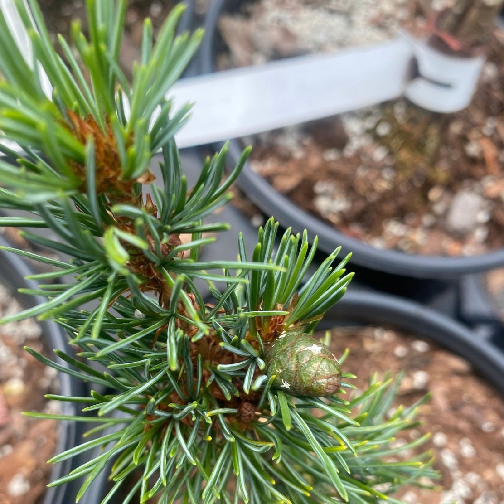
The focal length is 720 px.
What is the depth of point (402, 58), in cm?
36.0
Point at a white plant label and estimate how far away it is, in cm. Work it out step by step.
Position in the image: (288, 77)
Edge pixels: (17, 42), (470, 100)
Apparent span = sqrt((470 - 17)**2 + (100 - 42)**2) = 457 px
Physical span ~ 22.3 cm
Distance = focal length * physical span / apparent span = 720 * 22.3 / 457 = 35.1 cm
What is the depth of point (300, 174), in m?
0.367
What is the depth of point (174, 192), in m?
0.167
